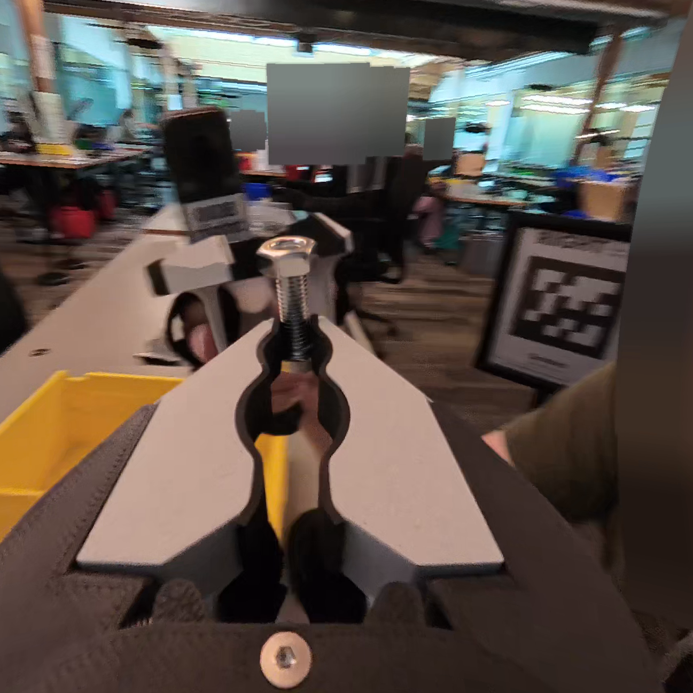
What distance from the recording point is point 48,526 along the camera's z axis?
64 millimetres

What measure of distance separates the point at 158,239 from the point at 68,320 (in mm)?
886

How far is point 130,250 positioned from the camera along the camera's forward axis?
1.520 meters

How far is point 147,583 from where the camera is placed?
0.059 m

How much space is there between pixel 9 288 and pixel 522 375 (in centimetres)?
125.3

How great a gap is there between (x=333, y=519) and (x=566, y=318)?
799 millimetres

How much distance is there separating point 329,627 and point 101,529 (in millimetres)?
39

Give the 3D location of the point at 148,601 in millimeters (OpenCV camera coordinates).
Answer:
(-28, 36, 57)

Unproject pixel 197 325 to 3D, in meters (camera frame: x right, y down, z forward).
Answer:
(-0.078, -0.011, 0.218)

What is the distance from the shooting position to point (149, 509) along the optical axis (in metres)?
0.068

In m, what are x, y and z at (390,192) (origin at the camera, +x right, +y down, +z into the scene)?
(0.203, -0.755, 2.176)

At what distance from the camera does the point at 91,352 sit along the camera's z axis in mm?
823

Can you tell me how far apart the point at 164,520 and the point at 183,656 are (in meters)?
0.023

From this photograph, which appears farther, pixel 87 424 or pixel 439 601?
pixel 87 424

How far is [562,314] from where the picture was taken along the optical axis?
777 millimetres

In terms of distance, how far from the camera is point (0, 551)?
6.0 cm

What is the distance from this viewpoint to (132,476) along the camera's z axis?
0.242 feet

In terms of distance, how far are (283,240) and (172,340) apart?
0.213m

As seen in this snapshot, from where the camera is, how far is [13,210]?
3979 mm
